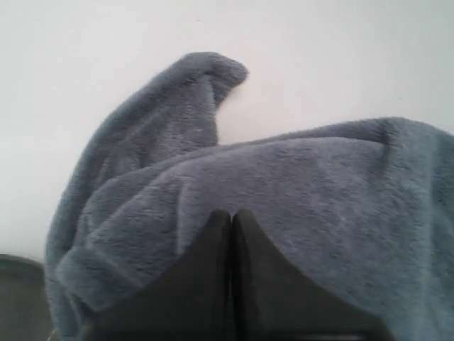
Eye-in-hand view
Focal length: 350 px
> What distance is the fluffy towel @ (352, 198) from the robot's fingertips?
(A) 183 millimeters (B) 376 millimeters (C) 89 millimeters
(C)
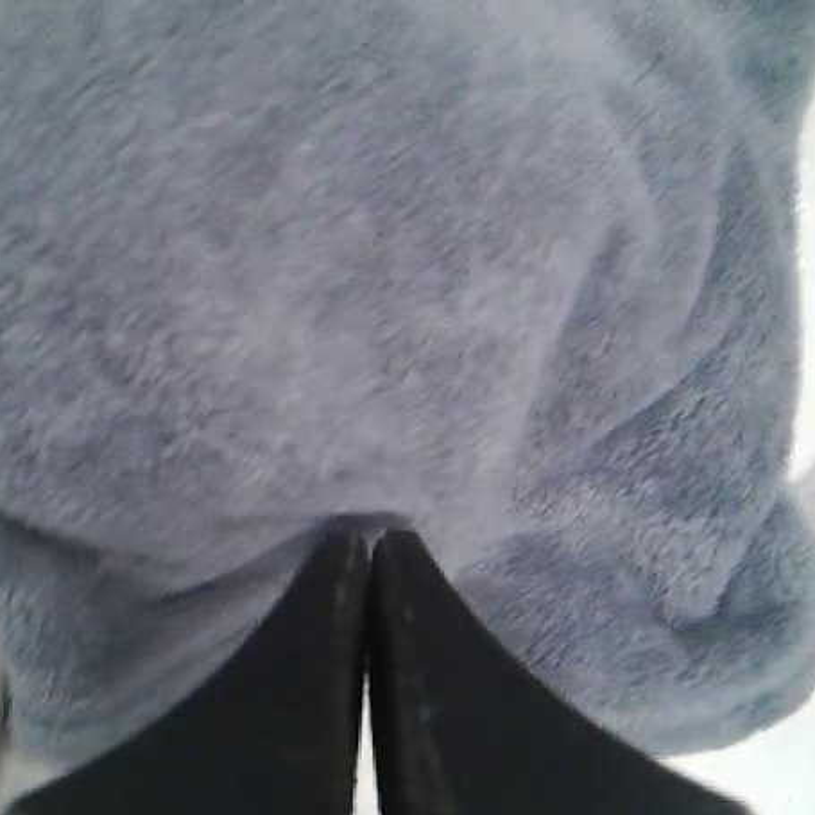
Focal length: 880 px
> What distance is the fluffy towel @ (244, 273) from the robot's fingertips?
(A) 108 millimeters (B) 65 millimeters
(B)
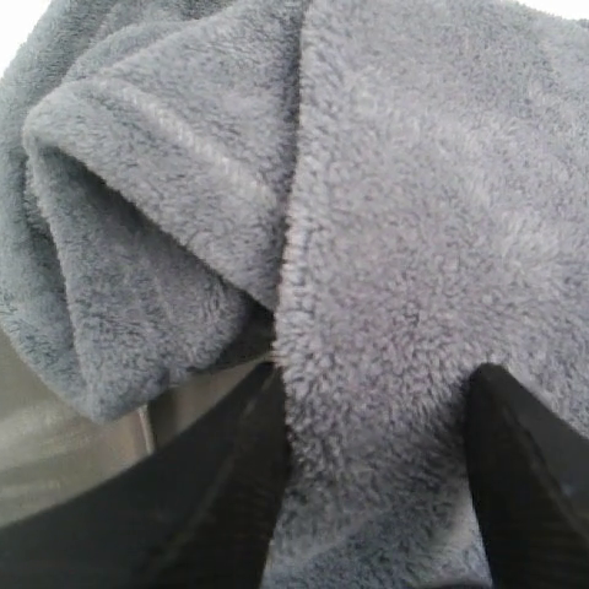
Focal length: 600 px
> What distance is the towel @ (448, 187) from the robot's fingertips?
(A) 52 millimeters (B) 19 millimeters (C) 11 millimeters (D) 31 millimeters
(A)
